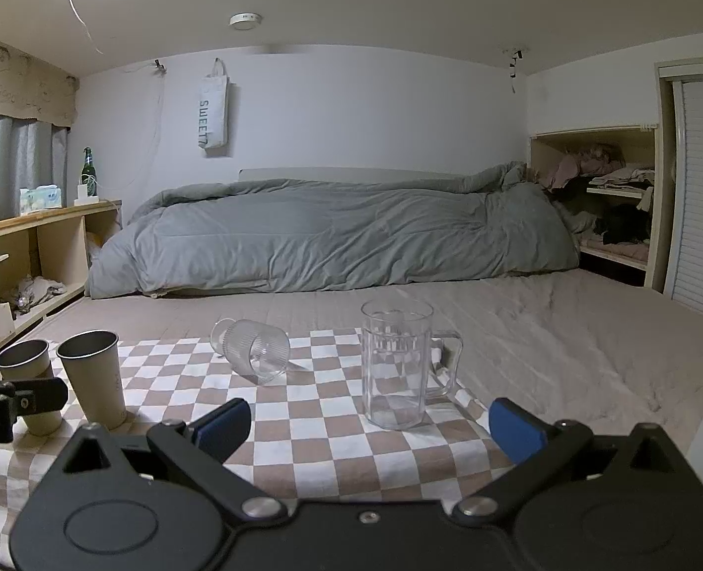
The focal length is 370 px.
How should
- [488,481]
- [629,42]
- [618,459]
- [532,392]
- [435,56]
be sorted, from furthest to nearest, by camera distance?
[435,56]
[629,42]
[532,392]
[488,481]
[618,459]

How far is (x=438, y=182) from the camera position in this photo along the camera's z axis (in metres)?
1.550

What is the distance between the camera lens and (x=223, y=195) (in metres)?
1.400

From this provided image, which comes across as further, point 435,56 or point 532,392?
point 435,56

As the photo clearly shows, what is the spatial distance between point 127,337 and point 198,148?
3.114 ft

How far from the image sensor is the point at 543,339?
75.7cm

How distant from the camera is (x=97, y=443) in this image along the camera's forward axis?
0.069 metres

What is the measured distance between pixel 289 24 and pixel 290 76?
0.266m

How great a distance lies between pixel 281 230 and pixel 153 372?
805 mm

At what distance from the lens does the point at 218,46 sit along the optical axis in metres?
1.278

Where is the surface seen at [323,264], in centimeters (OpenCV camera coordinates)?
(-9.2, -6.9, 121.2)

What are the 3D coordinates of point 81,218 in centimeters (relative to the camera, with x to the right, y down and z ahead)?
(-98.5, -26.0, 106.7)

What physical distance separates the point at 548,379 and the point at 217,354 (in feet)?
1.904

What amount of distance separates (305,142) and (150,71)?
0.816m

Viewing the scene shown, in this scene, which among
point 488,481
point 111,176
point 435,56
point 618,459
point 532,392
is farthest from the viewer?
point 435,56

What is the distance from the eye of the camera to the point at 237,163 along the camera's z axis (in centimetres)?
146.3

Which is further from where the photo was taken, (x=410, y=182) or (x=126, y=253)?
(x=410, y=182)

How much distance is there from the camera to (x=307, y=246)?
1219 mm

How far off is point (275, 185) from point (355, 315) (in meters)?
0.755

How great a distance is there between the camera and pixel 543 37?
1.079m

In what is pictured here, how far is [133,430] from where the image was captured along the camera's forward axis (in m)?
0.358

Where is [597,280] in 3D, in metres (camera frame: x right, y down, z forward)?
(0.923, -0.032, 1.178)
